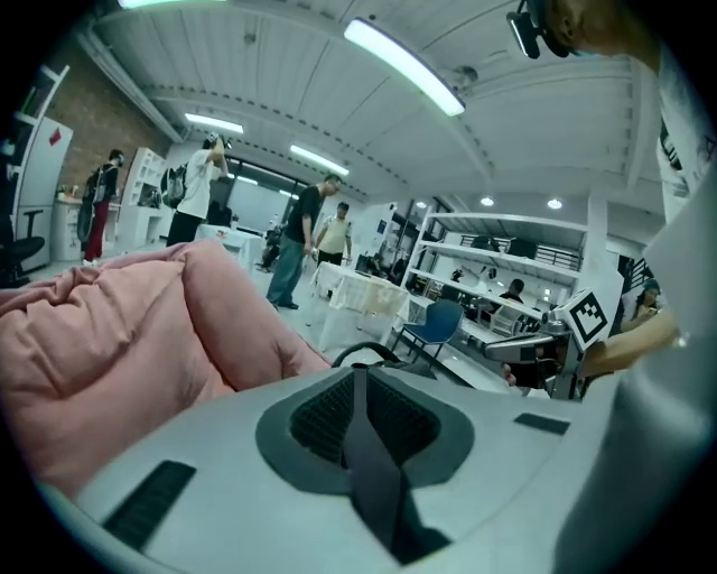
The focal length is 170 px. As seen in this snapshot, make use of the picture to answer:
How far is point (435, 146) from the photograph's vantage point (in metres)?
1.98

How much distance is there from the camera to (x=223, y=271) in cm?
28.1

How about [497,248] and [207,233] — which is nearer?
[207,233]

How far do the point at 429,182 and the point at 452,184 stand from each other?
0.57 meters

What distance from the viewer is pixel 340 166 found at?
294.5 cm

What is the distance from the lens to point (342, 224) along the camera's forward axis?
278.5cm

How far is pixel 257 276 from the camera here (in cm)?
289.0

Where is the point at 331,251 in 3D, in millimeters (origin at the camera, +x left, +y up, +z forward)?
(514, 576, 2834)

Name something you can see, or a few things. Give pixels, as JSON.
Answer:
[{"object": "dark looped strap", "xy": [364, 351]}]

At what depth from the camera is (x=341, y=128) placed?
2188mm

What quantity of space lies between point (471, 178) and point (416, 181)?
122.5 centimetres

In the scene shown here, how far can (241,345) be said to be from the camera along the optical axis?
10.82 inches

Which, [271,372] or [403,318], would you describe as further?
[403,318]

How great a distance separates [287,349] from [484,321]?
289.3cm

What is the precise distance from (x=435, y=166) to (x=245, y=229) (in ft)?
15.01

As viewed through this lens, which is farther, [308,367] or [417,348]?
[417,348]

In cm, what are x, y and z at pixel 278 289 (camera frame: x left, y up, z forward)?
(98.8, -5.3, 190.4)

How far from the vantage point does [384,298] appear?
5.334 feet
